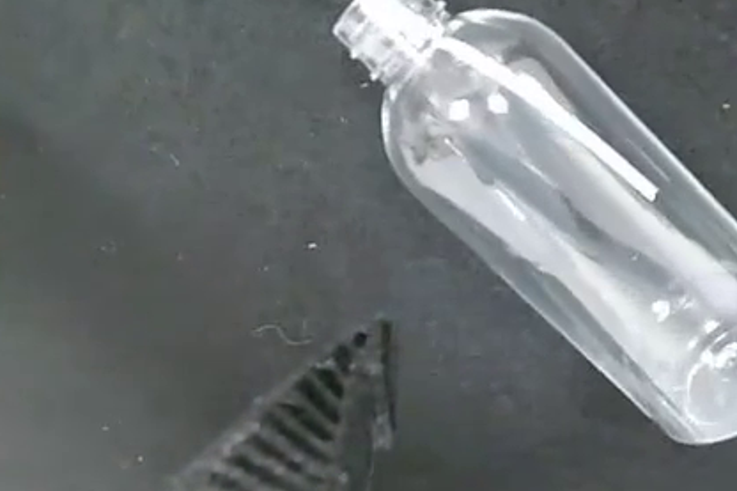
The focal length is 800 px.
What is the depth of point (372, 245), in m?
0.196
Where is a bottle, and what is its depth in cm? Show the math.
Pixel: (509, 139)
Endpoints: (498, 271), (644, 125)
Apparent span = sqrt((644 - 498)^2 + (271 - 125)^2) = 206 px
True span: about 4.9 cm
Depth = focal length * true span / apparent span = 800 * 4.9 / 206 = 19.0 cm
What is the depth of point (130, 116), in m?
0.187
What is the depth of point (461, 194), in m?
0.183
